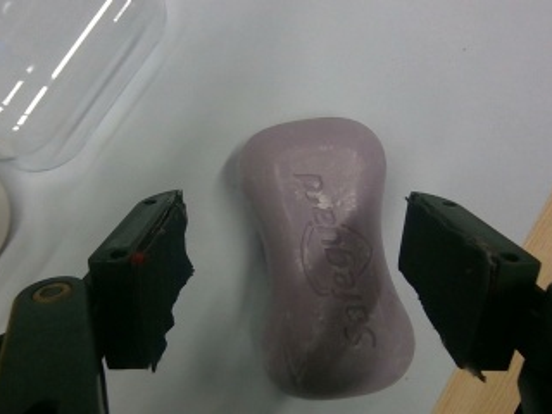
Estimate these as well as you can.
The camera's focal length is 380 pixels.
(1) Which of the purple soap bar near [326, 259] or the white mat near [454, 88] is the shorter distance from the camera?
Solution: The purple soap bar is nearer.
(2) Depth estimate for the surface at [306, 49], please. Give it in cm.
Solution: Estimated at 15.4 cm.
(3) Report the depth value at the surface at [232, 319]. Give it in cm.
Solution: 14.4 cm from the camera.
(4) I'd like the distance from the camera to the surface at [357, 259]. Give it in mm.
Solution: Looks like 116 mm.
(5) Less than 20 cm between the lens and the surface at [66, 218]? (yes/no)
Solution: Yes.
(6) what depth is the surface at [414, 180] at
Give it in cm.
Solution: I'd estimate 15.1 cm.
